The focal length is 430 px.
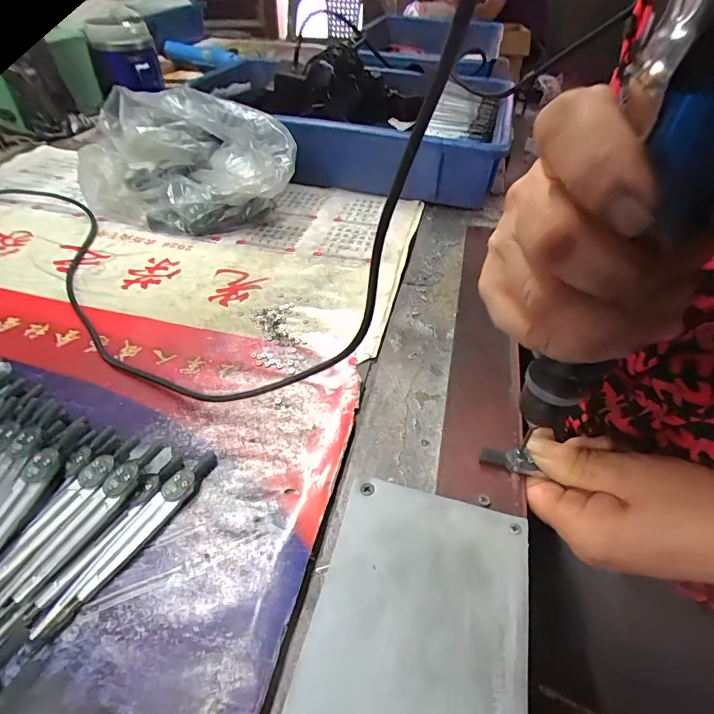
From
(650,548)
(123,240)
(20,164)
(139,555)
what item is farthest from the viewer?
(20,164)

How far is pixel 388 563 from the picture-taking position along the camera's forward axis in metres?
0.210

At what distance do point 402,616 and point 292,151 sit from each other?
0.415 m

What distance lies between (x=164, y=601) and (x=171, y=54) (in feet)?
3.351

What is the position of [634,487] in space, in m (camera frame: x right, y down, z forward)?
(0.133, 0.063, 0.204)

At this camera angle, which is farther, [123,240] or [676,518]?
[123,240]

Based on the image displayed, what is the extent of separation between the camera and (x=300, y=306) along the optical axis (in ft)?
1.177

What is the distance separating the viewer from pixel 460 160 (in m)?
0.461

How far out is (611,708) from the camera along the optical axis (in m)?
0.309

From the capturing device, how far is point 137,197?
440mm

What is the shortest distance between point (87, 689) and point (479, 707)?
0.536 ft

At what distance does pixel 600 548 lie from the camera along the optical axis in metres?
0.206

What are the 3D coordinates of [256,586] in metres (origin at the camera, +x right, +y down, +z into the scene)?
(-0.049, 0.112, 0.208)

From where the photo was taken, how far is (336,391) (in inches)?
11.61

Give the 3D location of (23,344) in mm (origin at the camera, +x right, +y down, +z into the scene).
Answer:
(-254, -10, 324)

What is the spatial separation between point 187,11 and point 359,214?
3.392ft

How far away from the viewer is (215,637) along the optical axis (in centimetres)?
19.3

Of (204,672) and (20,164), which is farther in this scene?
(20,164)

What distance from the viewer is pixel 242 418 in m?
0.279

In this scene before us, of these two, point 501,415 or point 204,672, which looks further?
point 501,415

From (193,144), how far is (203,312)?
8.81 inches

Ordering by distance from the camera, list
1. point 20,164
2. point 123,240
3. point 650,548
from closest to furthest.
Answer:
point 650,548
point 123,240
point 20,164

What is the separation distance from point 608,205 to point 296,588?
8.00 inches
